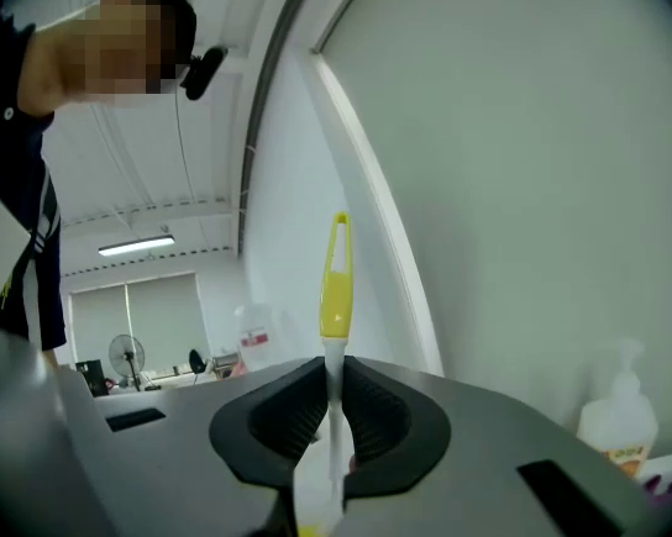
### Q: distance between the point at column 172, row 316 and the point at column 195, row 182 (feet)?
Best guess: 8.9 ft.

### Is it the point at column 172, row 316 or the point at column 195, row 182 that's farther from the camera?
The point at column 172, row 316 is further.

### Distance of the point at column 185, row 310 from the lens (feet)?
Somewhere near 10.0 ft.

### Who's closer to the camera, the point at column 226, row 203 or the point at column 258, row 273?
The point at column 258, row 273, I think.

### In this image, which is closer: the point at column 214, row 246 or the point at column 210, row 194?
Looks like the point at column 210, row 194.

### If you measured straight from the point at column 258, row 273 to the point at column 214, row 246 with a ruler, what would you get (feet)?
My estimate is 6.7 ft.

